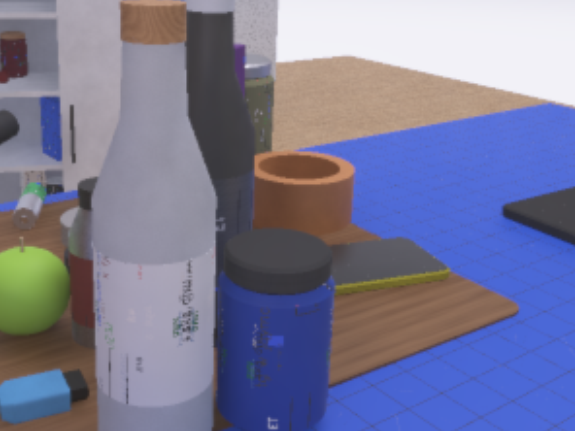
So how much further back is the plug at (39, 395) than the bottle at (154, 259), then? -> 0.076 metres.
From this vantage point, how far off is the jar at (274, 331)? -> 0.415 metres.
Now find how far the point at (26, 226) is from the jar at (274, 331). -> 0.360 metres.
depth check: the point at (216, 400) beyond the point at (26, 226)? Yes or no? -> No.
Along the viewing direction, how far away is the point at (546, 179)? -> 0.907 metres.
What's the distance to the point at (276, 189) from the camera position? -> 0.702 metres.
